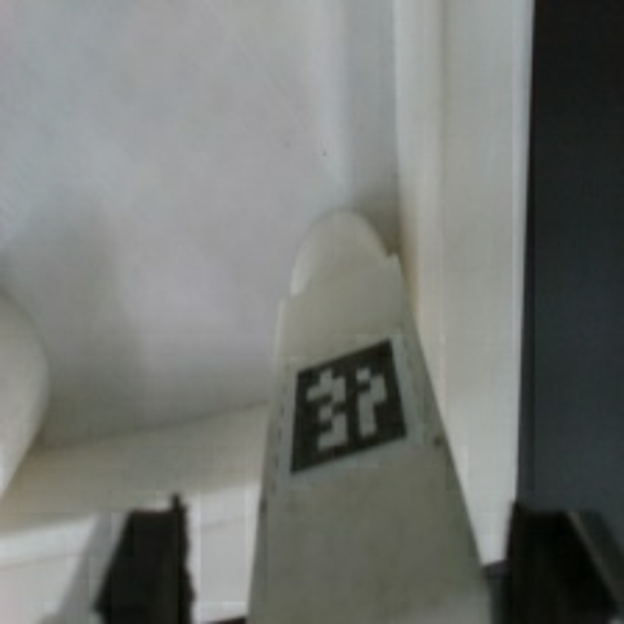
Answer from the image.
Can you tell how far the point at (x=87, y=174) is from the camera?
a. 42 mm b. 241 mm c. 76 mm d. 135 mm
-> d. 135 mm
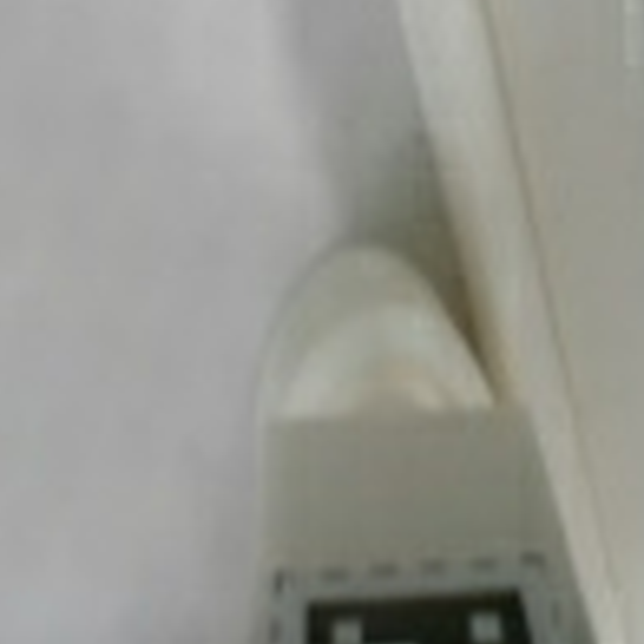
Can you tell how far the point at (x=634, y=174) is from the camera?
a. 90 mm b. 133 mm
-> b. 133 mm
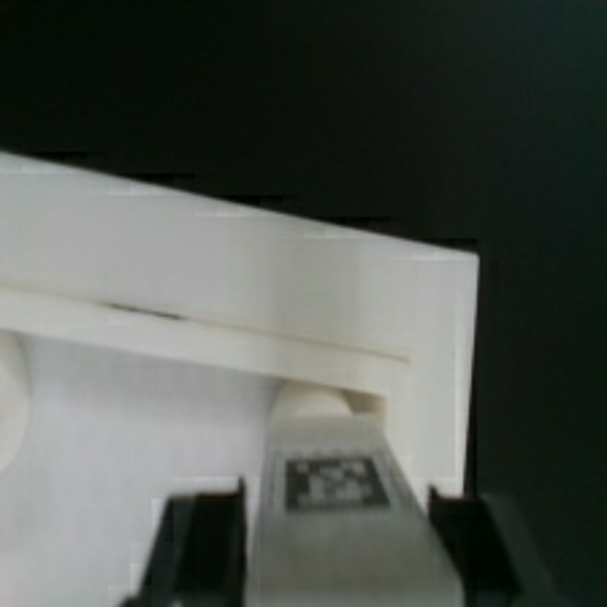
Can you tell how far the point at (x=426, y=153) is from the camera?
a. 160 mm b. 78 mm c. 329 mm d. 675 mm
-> a. 160 mm
